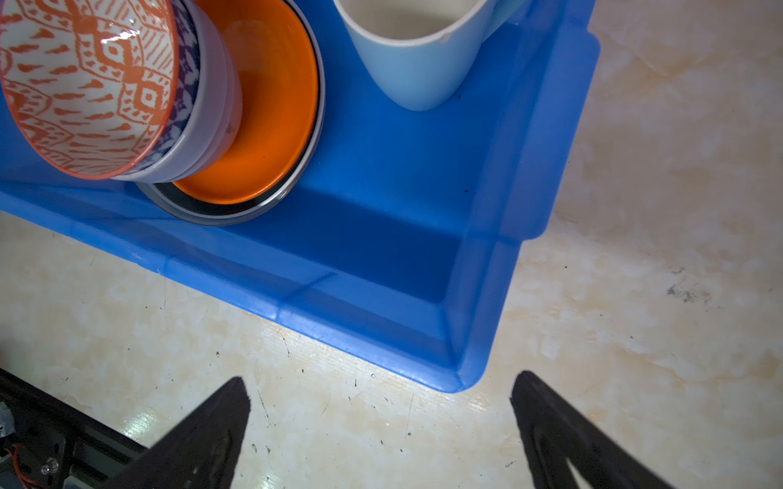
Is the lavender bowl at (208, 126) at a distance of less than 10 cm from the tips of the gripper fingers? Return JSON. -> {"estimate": false}
